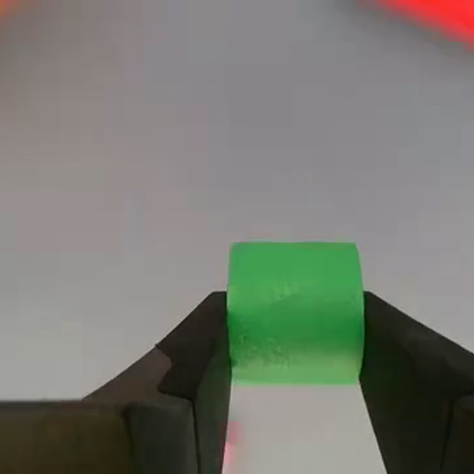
In this image, is the green block narrower than 0.5 in? (Y/N)
N
distance camera the green block
Depth: 3.6 in.
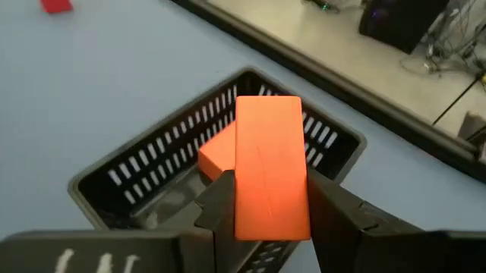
In this image, is the block at (270, 169) narrower than 0.7 in? (Y/N)
N
distance camera the block at (270, 169)
Depth: 3.9 in.
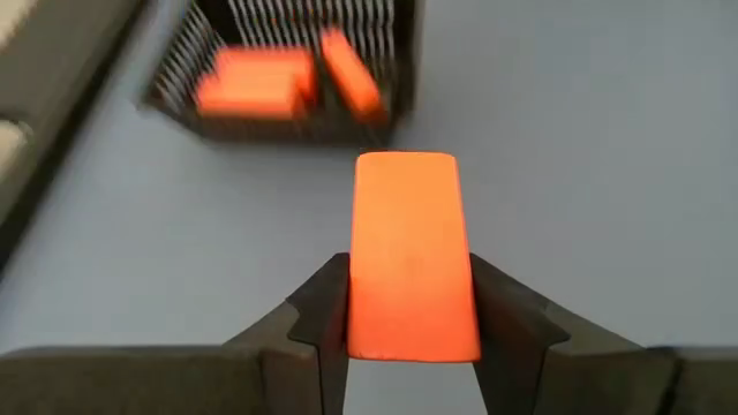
In this image, is the orange-red wedge block at (411, 292) narrower than 2 in? (Y/N)
Y
distance camera the orange-red wedge block at (411, 292)
Depth: 3.4 in.
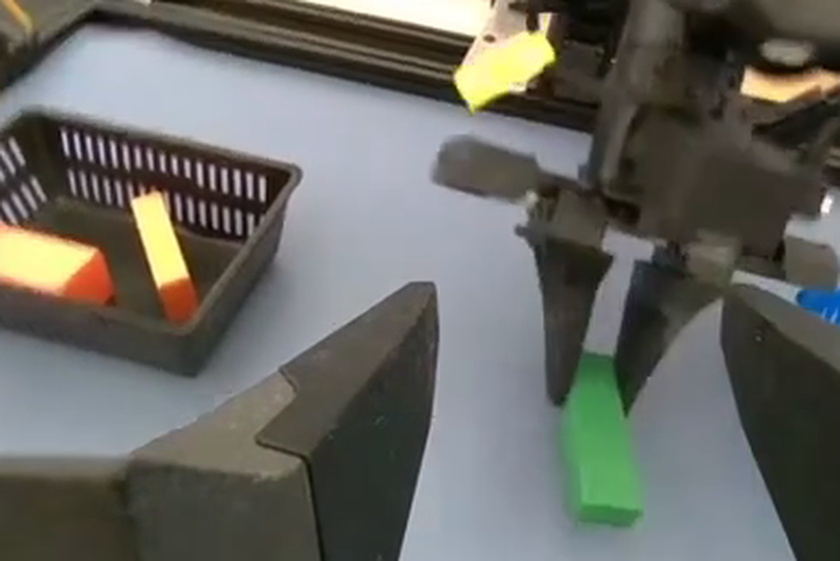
distance camera the green block
Depth: 11.1 in.
